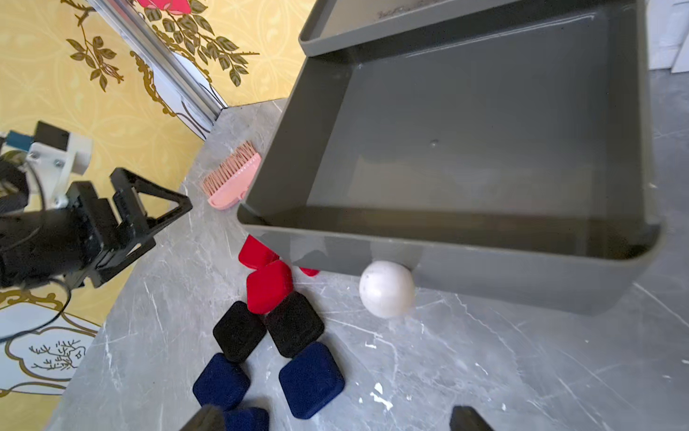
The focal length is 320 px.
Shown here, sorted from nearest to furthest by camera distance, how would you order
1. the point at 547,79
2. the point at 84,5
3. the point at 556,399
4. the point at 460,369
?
the point at 547,79 < the point at 556,399 < the point at 460,369 < the point at 84,5

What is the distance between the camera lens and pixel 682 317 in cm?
24.5

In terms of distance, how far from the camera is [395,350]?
1.028 ft

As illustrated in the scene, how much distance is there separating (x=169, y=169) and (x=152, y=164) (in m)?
0.039

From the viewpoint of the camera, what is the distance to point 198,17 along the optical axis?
1.919ft

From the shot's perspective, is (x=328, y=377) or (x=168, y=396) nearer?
(x=328, y=377)

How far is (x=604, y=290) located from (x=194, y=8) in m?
0.684

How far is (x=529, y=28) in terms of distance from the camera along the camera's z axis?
9.15 inches

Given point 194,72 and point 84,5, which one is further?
point 194,72

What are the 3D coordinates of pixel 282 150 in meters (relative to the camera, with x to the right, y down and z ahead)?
(-0.045, -0.043, 0.230)

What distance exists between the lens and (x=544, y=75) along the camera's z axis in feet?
0.702

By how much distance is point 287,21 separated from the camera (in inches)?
21.44

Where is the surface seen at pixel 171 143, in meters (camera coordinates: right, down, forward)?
(-0.388, -0.148, 0.706)

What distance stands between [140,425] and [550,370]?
48.0cm

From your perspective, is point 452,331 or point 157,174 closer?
point 452,331

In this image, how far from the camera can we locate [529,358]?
268 millimetres

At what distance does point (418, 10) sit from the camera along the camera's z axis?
0.667ft

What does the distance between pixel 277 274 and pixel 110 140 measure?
0.460 metres

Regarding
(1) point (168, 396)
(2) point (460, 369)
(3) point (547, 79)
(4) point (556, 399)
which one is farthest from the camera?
(1) point (168, 396)

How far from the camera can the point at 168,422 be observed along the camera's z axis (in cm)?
37.4

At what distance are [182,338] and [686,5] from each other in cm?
65.0

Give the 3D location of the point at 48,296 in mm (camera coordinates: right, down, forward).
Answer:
(-505, 129, 507)

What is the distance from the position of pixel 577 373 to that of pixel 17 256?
1.481 feet
